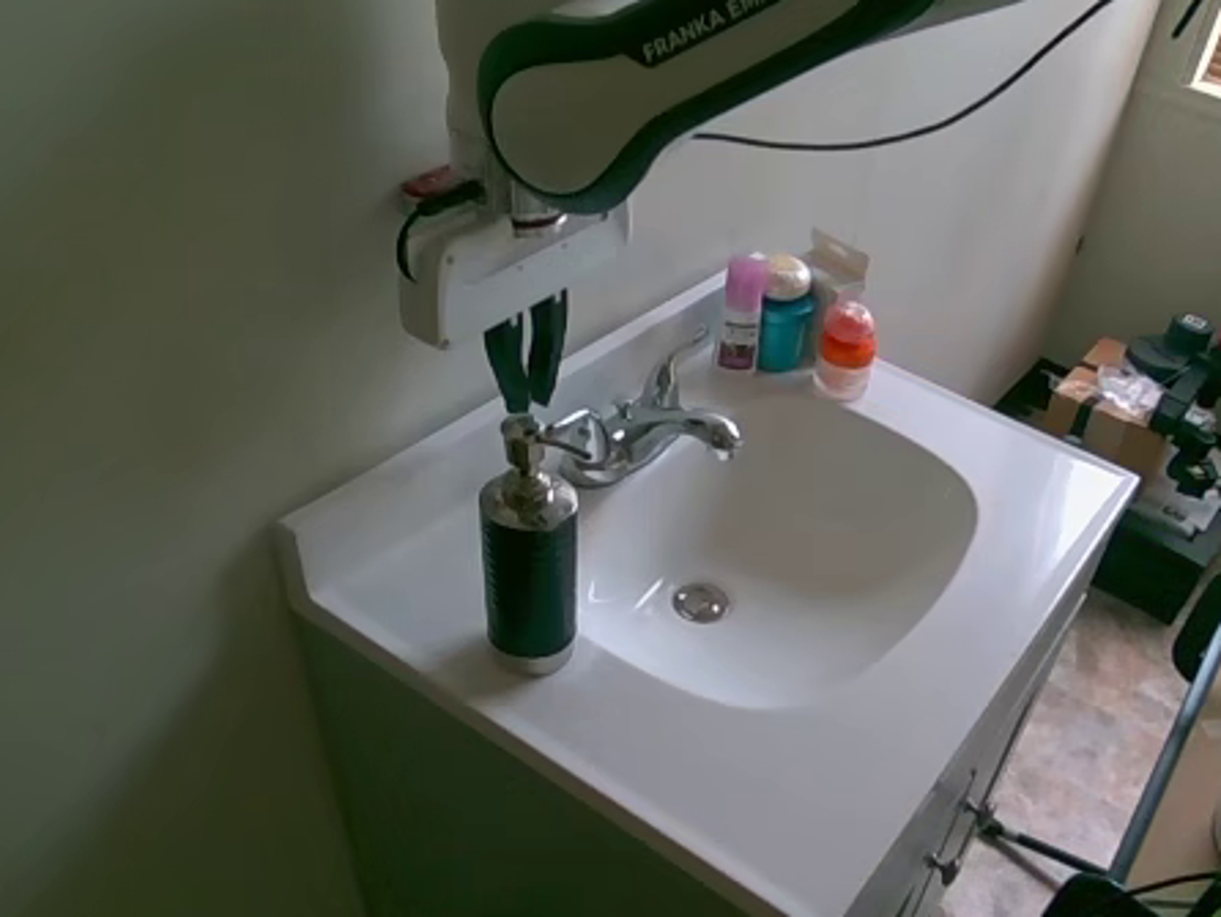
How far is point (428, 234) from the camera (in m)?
0.685
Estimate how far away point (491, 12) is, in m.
0.622
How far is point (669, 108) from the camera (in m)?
0.547
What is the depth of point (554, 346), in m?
0.832
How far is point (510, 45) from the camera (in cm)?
55.5
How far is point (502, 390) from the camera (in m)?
0.829
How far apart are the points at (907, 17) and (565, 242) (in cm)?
33.7
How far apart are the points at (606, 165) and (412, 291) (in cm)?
19.9
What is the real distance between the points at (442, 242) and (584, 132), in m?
0.168
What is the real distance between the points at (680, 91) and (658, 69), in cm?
1.4
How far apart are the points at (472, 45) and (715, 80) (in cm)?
19.1
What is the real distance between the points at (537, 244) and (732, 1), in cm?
28.7
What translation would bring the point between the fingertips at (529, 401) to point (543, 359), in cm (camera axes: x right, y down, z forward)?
1.4, -2.9, -1.6
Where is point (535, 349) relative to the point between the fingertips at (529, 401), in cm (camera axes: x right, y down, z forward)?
0.8, -3.7, -1.8
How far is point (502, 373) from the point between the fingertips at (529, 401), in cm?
4.7
